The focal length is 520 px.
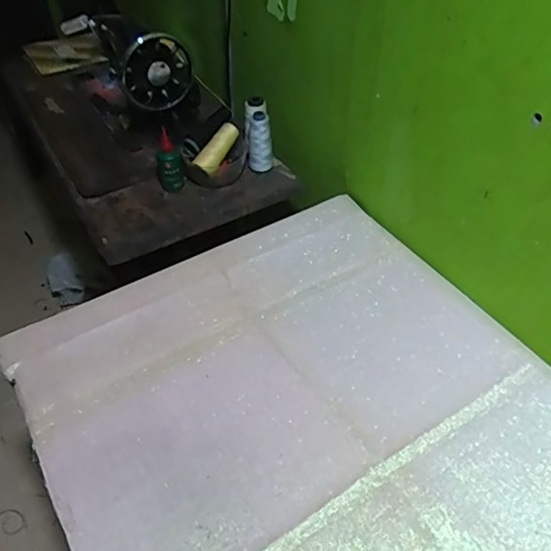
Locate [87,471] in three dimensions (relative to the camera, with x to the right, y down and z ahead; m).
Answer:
(-0.215, 0.224, 0.595)

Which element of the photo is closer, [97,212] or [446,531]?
[446,531]

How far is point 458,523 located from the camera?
0.554 metres

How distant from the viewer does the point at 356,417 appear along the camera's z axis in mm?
649

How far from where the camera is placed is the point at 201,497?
0.578 meters

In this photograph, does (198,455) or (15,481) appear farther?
(15,481)

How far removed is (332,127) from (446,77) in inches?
12.82

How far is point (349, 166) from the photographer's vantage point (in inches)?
38.15

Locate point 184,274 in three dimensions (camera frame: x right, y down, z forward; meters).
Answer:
(-0.142, -0.002, 0.810)

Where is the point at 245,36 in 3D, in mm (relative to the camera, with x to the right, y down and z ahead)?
(-64, -499, 1080)

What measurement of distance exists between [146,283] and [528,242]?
53.9 cm

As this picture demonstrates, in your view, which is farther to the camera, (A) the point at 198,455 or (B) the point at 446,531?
(A) the point at 198,455

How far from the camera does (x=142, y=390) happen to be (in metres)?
0.676

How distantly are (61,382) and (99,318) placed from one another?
0.103 metres

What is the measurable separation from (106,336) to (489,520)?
52.8 centimetres

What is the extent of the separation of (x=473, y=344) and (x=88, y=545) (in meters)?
0.534

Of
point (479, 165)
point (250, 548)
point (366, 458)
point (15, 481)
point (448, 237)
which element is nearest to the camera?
point (250, 548)

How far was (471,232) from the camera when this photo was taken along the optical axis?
739 mm

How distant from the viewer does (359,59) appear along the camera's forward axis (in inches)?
32.47

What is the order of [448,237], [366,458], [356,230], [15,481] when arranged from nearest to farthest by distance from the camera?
[366,458] → [448,237] → [356,230] → [15,481]

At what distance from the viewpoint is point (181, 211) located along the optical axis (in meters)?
0.954

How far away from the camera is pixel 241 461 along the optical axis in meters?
0.608

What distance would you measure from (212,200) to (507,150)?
524mm
